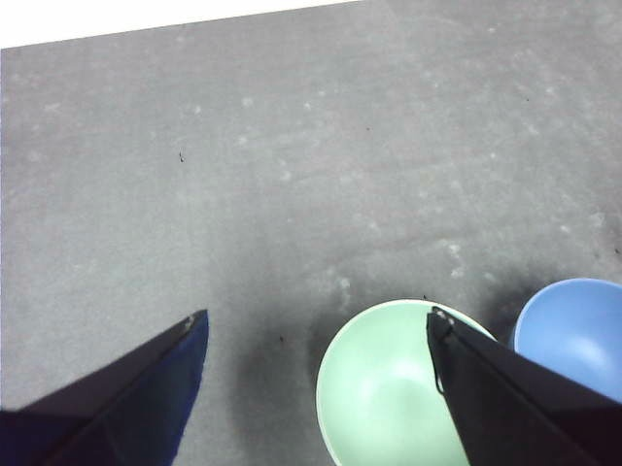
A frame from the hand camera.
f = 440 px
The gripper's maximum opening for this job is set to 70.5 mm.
Depth order question: does the green bowl at (384, 387) come after the point at (605, 427) going away from the camera? Return a boolean. True
Tell me how far into the scene the point at (216, 71) sits, measured from the camera. Measure in cm. Just the number. 64.6
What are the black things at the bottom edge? gripper fingers
From the camera, how far is the point at (198, 247) in cm? Just the number. 47.4
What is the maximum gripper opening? 70.5 mm
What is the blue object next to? The blue object is next to the pale green bowl.
Give me the depth of the point at (251, 95). Measure in cm. Just the number. 61.7
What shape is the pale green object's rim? Its rim is round.
